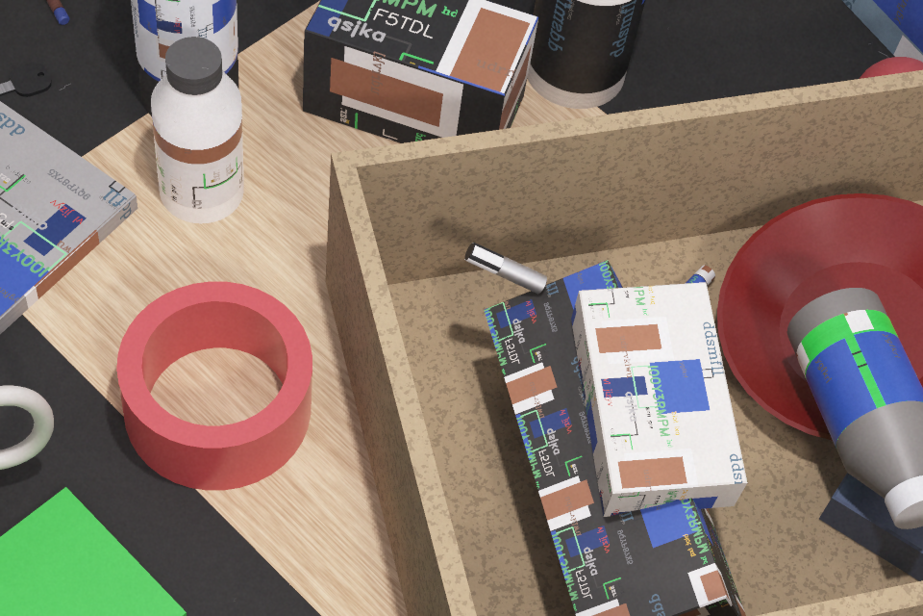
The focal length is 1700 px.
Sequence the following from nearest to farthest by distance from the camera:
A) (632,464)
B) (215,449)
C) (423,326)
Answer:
1. (632,464)
2. (215,449)
3. (423,326)

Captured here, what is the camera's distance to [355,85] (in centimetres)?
100.8

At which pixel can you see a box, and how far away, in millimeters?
(416,65), 977 millimeters

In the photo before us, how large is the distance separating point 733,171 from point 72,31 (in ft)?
1.384

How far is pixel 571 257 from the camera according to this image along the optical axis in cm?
100.1

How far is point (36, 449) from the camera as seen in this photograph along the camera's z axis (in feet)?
2.846

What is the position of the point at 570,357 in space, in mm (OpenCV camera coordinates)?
(56, 25, 867)

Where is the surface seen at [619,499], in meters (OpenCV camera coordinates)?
(0.075, 0.091, 0.804)

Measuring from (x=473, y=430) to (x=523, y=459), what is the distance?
32 mm

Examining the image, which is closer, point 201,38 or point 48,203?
point 201,38

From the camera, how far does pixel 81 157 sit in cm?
99.5

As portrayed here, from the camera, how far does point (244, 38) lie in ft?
3.525

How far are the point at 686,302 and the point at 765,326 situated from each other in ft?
0.433

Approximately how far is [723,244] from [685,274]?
0.112ft

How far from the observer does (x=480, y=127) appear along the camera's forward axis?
1001mm

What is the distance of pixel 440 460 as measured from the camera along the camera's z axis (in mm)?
920

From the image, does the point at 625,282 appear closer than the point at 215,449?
No

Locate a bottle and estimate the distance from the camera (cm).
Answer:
(198, 134), 92.5 cm

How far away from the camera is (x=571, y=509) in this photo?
2.727ft
